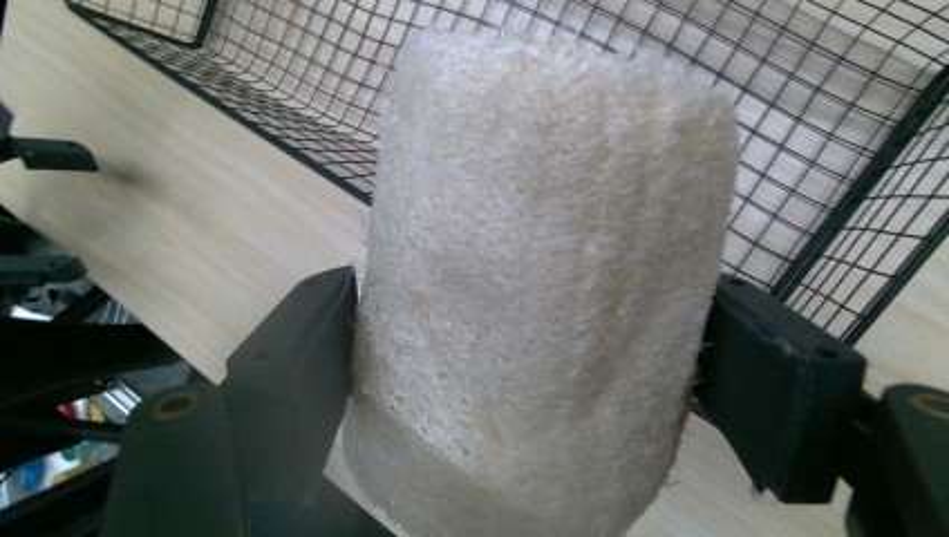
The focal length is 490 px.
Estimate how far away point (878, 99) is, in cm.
19.2
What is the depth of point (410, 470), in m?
0.08
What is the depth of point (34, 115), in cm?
39.4
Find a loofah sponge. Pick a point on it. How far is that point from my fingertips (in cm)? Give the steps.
Where the fingertips would meet: pixel (512, 296), depth ≈ 11.2 cm
Loofah sponge: pixel (558, 157), depth ≈ 6.2 cm
Ahead = object depth - fingertip depth = 6.2 - 11.2 = -5.0 cm
Right of the fingertips ≈ 0.2 cm
Down from the fingertips ≈ -2.1 cm
Total distance = sqrt(ahead^2 + right^2 + down^2) = sqrt((-5.0)^2 + 0.2^2 + (-2.1)^2) = 5.4 cm
